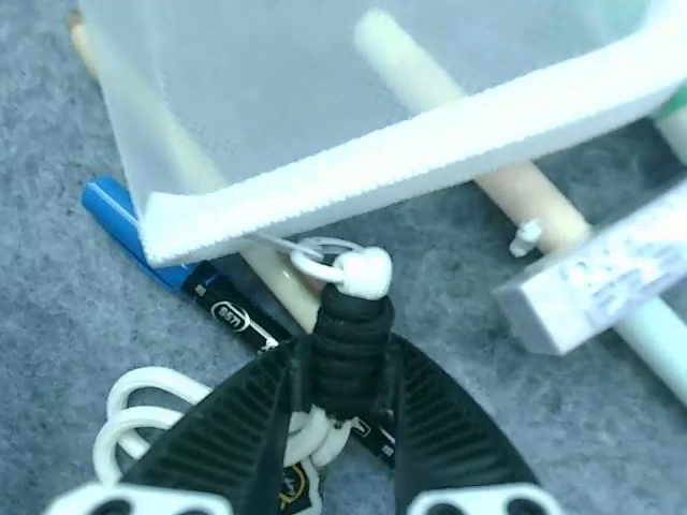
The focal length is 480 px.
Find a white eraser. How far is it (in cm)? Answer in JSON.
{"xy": [607, 281], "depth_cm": 9.6}
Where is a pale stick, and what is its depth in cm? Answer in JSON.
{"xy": [408, 70], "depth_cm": 12.3}
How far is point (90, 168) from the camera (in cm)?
14.8
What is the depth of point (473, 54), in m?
0.119
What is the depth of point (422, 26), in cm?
12.1
